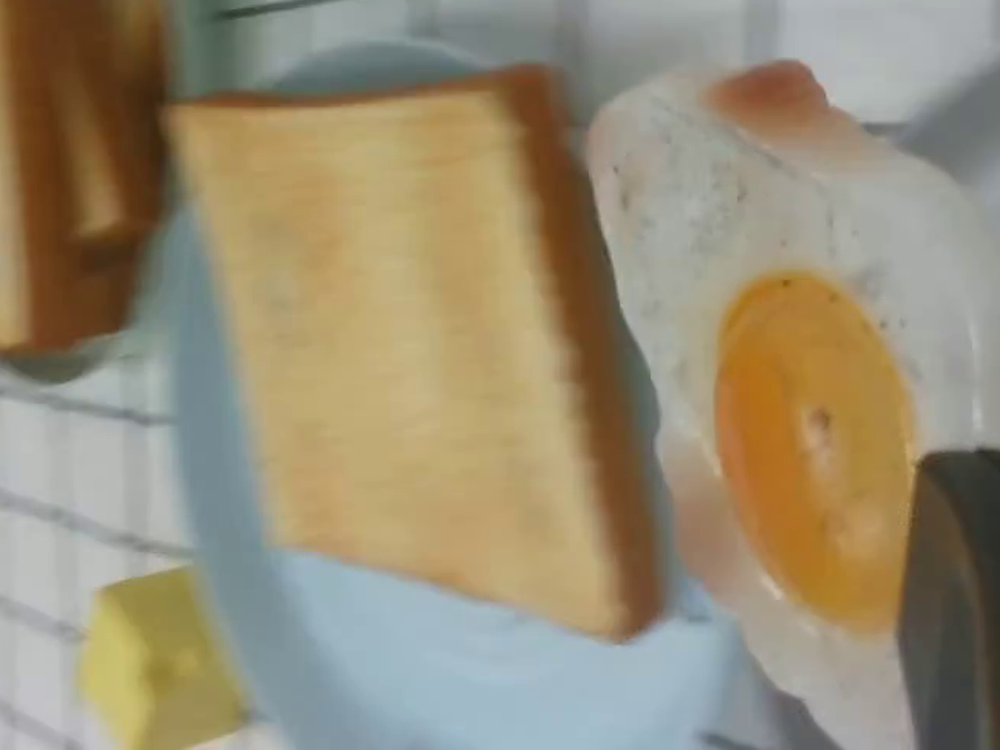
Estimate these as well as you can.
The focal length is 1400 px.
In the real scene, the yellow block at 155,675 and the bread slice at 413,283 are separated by 15.5 centimeters, point to point.
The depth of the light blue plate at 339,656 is 36.2 centimeters.
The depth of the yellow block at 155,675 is 37.5 centimeters.
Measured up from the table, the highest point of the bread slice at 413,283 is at 3.8 centimeters.
